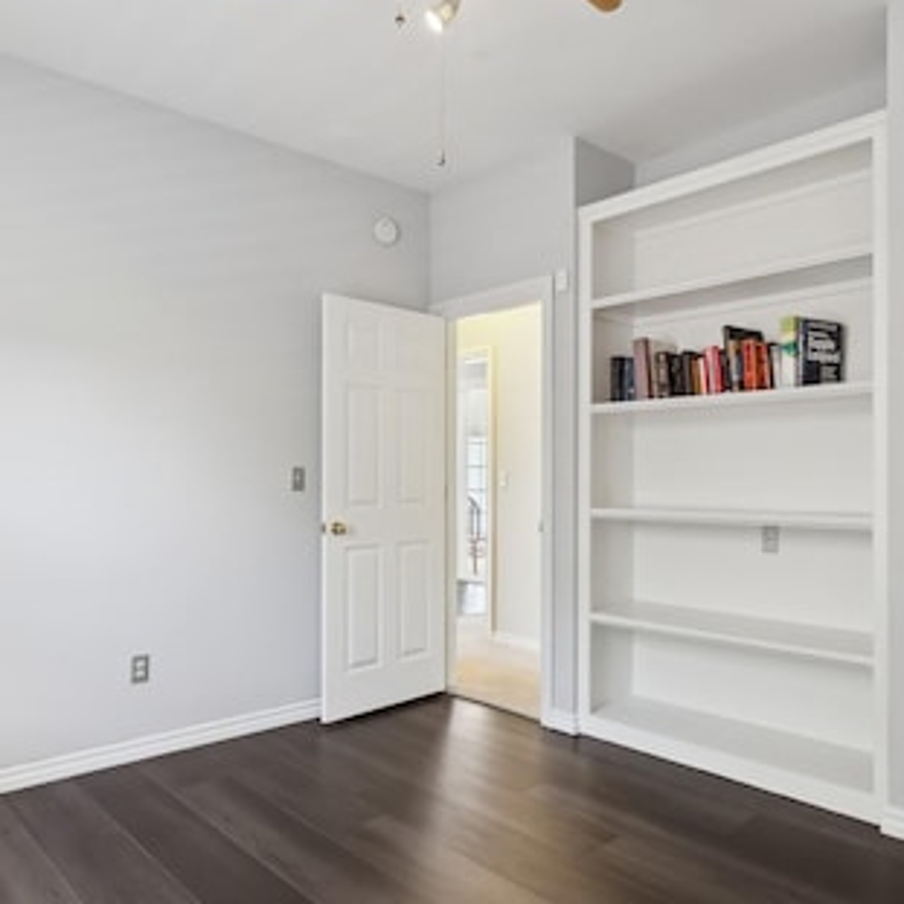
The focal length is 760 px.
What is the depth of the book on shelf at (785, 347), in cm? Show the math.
Opposite edges: (785, 316), (787, 388)
Physical size ≈ 28.4 cm
Size in pixels = sqrt((787 - 785)^2 + (388 - 316)^2) = 72 px
Distance = focal length * physical size / size in pixels = 760 * 28.4 / 72 = 299.8 cm
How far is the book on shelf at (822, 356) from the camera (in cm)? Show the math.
Opposite edges: (818, 318), (818, 385)
Physical size ≈ 26.3 cm
Size in pixels = 385 - 318 = 67 px
Distance = focal length * physical size / size in pixels = 760 * 26.3 / 67 = 298.3 cm
